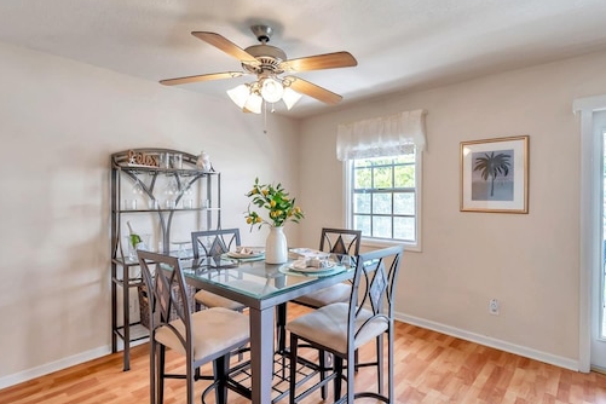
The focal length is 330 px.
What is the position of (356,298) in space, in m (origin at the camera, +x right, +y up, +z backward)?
(0.27, -0.48, -1.62)

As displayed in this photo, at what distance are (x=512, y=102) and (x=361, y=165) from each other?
1.73 m

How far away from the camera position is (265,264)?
220cm

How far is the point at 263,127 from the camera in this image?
409 centimetres

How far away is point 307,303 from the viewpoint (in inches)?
95.3

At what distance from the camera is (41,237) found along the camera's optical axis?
266 centimetres

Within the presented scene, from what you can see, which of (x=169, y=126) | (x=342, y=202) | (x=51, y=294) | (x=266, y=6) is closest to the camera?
(x=266, y=6)

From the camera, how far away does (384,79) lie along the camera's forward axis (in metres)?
2.91

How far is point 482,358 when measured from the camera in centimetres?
260

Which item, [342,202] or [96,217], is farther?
[342,202]

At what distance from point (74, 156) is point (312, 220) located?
259cm

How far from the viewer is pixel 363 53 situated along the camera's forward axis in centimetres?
238

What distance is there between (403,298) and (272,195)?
209 cm

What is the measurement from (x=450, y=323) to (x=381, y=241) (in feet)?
3.53

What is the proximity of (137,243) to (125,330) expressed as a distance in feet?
2.25

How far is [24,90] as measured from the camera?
2.57m

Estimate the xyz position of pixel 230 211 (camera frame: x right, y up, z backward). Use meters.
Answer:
(-0.79, -0.10, -3.77)

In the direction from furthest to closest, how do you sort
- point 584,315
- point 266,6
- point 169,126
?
point 169,126
point 584,315
point 266,6

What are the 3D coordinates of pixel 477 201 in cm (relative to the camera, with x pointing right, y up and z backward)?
(160, 1, -286)

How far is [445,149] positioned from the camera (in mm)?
3060

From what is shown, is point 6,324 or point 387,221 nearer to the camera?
point 6,324

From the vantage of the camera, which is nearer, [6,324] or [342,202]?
[6,324]

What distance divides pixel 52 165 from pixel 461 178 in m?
3.41
